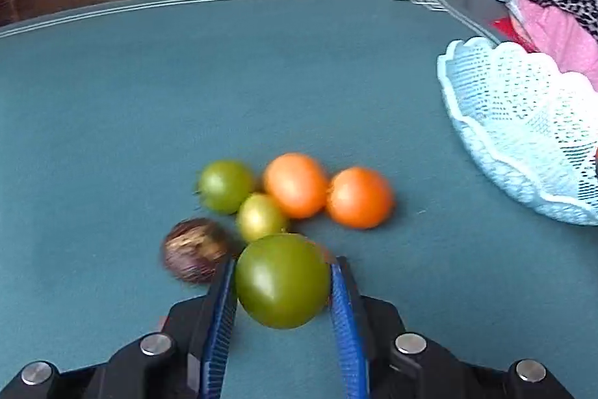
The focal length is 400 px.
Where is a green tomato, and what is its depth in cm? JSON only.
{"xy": [226, 186], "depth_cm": 23.6}
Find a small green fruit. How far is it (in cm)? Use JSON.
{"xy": [260, 217], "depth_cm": 22.8}
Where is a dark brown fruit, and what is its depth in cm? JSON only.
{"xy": [195, 251], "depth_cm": 20.9}
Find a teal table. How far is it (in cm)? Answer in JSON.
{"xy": [25, 166], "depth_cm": 26.3}
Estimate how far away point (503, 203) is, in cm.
27.3
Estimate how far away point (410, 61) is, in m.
0.400
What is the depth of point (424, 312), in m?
0.213
